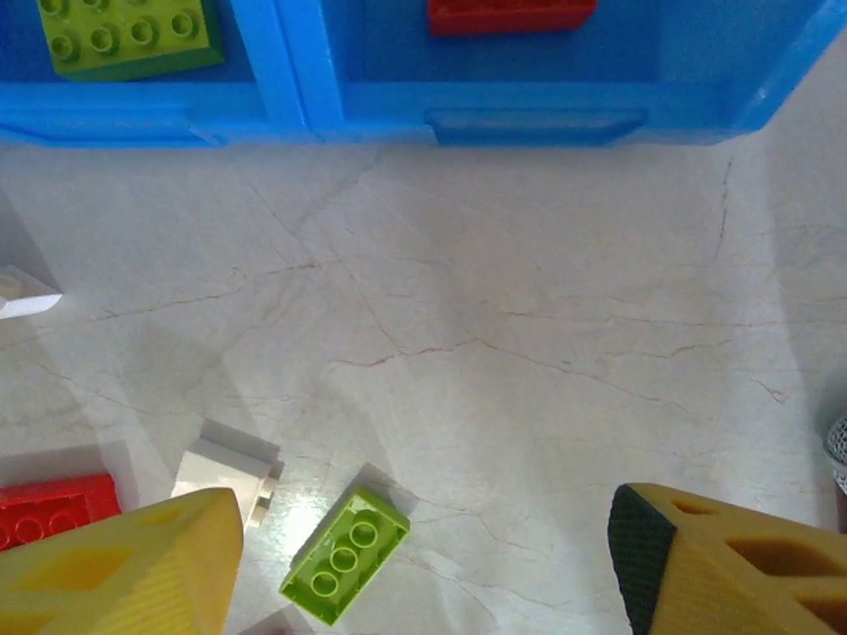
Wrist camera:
### Looking at this wrist camera image, in which direction, left or right, would the lime green lego at (101, 40) have to be shifted to sit in line with the gripper? Format: JSON
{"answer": "right"}

### Which horizontal direction must the small red fragment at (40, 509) itself travel to be centred in the picture? Format: JSON
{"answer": "right"}

### Say right or left: which way should the blue tray at (657, 72) move to be centred horizontally in this photo? Format: JSON
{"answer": "left"}

